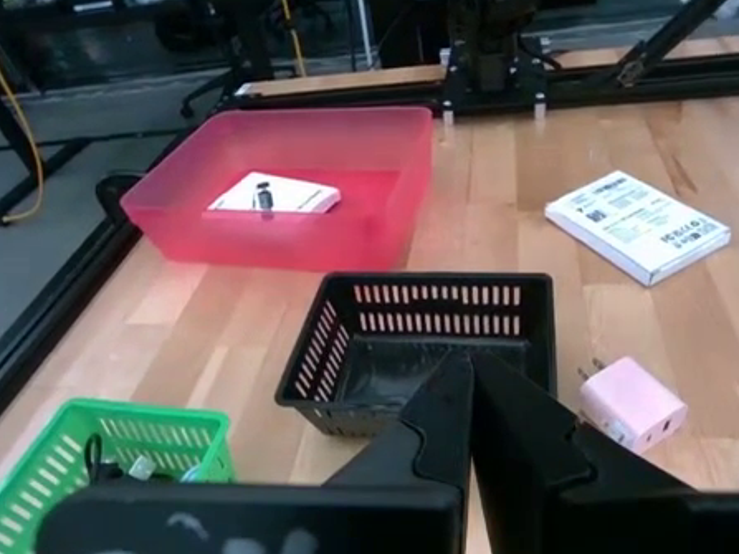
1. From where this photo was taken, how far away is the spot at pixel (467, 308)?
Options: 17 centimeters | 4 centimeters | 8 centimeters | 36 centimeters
36 centimeters
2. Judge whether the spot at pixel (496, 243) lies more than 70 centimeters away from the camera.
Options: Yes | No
No
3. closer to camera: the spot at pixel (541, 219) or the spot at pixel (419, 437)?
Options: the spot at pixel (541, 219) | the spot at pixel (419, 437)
the spot at pixel (419, 437)
